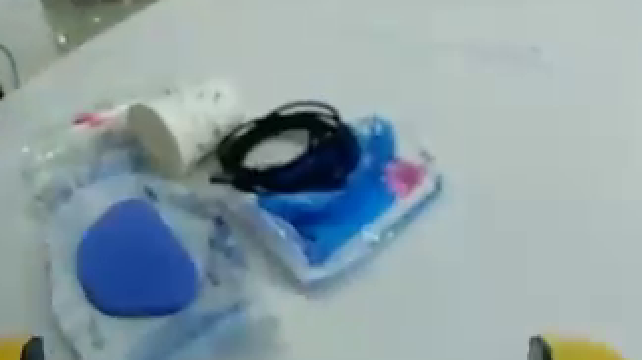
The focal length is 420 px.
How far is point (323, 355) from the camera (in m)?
0.207
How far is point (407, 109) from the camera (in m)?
0.379
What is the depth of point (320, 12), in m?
0.618
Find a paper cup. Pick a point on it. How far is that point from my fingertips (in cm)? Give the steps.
Where the fingertips would meet: at (317, 331), depth ≈ 12.8 cm
Paper cup: at (179, 127), depth ≈ 31.1 cm
Forward = object depth − fingertip depth = 31.1 − 12.8 = 18.3 cm
Right of the fingertips ≈ -8.9 cm
Down from the fingertips ≈ -8.0 cm
Straight-line distance = √(forward² + right² + down²) = √(18.3² + (-8.9)² + (-8.0)²) = 21.9 cm
